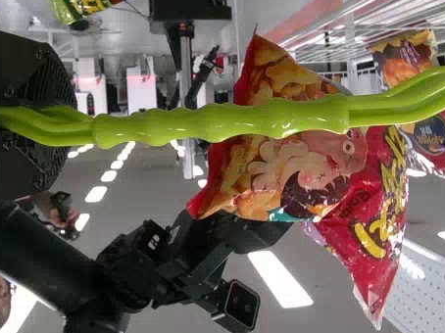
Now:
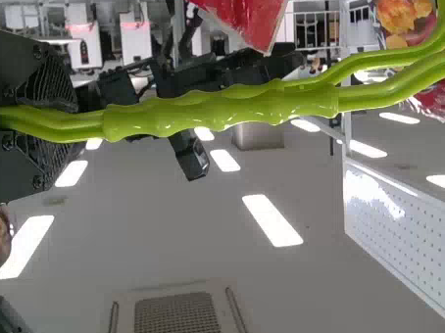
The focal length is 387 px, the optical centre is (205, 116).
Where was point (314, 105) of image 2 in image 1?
moved
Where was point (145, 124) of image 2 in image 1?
moved
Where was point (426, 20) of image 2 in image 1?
hidden
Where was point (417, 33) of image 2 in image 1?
hidden
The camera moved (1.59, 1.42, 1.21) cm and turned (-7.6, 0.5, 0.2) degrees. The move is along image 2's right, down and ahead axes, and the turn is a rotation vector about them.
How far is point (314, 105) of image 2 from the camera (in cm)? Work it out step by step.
In image 1: it moved, so can't triangulate
Estimated depth ≈ 13.6 cm
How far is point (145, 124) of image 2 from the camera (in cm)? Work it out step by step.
In image 1: it moved, so can't triangulate
Estimated depth ≈ 13.8 cm
